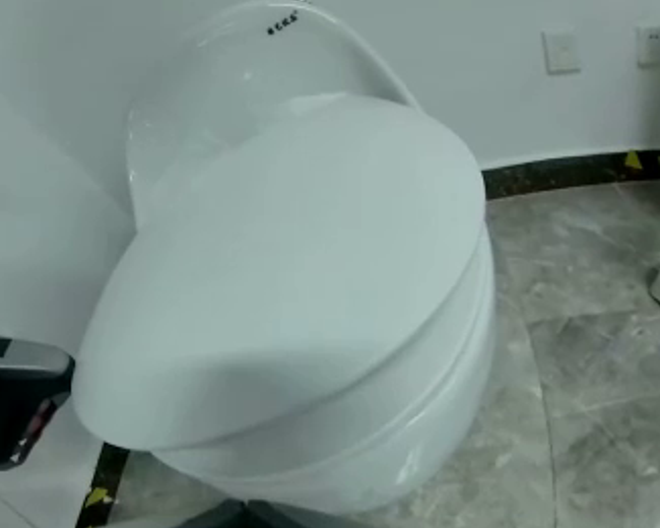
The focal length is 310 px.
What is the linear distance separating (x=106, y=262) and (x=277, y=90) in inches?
30.03

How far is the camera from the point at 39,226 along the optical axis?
24.91 inches

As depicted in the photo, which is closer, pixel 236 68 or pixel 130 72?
pixel 236 68

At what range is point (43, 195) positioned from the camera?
2.192 feet

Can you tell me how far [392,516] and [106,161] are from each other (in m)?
1.164

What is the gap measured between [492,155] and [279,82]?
593 mm

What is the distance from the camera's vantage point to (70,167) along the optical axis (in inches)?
30.72

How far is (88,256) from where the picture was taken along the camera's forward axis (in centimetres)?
76.0

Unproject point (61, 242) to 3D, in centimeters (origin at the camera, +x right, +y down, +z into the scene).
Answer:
(-75.3, -11.0, 68.9)

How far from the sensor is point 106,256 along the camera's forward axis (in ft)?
2.706

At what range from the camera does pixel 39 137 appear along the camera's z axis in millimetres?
696

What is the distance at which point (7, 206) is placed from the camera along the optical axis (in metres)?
0.554

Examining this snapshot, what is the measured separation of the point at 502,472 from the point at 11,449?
63.4cm

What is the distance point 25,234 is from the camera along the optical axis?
0.587m

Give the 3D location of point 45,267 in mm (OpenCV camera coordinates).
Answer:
(-755, -41, 620)

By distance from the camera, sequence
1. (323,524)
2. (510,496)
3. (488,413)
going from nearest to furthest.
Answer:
(323,524), (510,496), (488,413)

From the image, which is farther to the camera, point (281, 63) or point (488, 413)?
point (488, 413)
